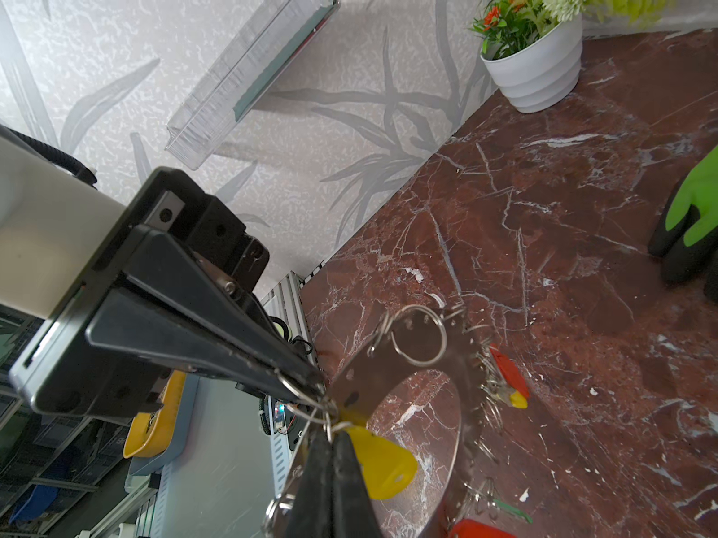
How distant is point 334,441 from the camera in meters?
0.083

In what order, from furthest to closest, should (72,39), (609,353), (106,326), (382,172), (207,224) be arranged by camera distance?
(382,172), (72,39), (609,353), (207,224), (106,326)

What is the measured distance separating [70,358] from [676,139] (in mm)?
578

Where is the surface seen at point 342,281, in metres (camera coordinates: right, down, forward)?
(-0.039, 0.025, 0.644)

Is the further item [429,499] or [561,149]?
[561,149]

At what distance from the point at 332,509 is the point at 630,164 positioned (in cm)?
50.8

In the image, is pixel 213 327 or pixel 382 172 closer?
pixel 213 327

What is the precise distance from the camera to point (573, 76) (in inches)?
20.15

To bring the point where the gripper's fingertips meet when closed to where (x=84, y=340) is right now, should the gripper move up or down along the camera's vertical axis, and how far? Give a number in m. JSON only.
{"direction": "up", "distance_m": 0.027}

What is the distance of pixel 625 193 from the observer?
0.396 meters

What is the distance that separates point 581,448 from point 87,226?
1.307 ft

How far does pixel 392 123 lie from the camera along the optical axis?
700 millimetres

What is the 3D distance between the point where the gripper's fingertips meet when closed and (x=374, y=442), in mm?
23

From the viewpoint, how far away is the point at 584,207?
416mm

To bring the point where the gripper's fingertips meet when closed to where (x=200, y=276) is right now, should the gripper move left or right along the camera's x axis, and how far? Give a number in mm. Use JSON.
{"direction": "left", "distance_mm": 47}

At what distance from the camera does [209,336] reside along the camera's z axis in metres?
0.100

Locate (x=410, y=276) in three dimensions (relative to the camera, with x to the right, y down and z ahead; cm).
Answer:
(8.5, 1.3, 53.3)

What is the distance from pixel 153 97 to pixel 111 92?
0.066 meters

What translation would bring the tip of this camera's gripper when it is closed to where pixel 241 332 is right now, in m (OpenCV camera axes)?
(-0.029, -0.031, 0.007)

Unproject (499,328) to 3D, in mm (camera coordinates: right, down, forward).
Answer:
(172, 70, 399)

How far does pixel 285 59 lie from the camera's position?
1.579 feet

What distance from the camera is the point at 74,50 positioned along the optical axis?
45.4cm

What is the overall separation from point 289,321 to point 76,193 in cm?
60.9

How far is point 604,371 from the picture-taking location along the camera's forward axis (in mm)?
318

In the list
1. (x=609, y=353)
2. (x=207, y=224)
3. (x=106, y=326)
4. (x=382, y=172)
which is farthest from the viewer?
(x=382, y=172)

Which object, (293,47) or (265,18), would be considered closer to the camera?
(293,47)

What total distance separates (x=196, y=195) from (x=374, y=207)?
2.219 feet
